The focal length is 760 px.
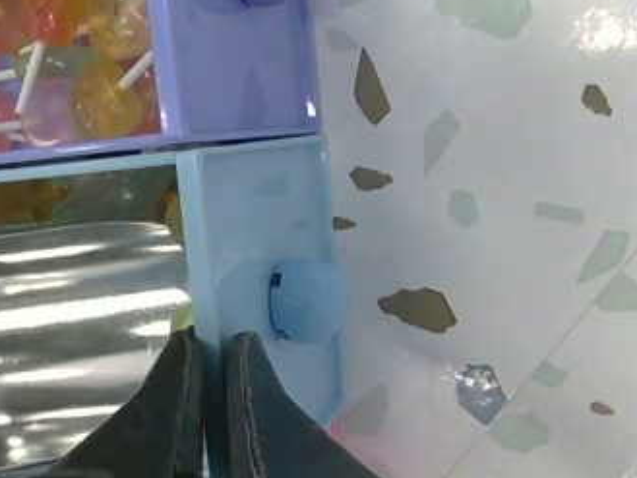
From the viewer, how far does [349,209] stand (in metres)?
0.20

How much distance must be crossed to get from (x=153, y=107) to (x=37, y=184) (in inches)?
1.59

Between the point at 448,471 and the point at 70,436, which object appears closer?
the point at 70,436

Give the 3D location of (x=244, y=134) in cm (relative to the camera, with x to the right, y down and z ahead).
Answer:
(-1.5, -2.0, 15.0)

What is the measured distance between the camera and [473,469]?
0.20m

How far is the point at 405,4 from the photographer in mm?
189

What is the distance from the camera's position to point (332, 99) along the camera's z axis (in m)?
0.20

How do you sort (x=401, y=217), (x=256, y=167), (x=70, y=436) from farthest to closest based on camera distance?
1. (x=401, y=217)
2. (x=70, y=436)
3. (x=256, y=167)

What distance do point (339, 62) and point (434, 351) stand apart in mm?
77

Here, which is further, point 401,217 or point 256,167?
point 401,217

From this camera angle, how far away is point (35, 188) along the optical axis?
200 mm

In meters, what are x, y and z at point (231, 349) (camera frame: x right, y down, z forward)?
(-0.015, 0.019, 0.132)

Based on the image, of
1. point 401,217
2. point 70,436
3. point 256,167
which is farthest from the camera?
point 401,217

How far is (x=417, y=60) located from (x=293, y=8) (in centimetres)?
3.3

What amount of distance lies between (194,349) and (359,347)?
3.27 inches

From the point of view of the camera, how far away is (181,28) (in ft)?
0.43

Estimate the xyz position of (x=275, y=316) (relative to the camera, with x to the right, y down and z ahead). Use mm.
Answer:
(-9, 16, 162)

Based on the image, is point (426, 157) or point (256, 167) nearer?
point (256, 167)

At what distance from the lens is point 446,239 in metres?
0.19

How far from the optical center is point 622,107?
0.583ft

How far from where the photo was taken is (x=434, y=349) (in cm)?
20.0

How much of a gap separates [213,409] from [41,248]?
0.255ft
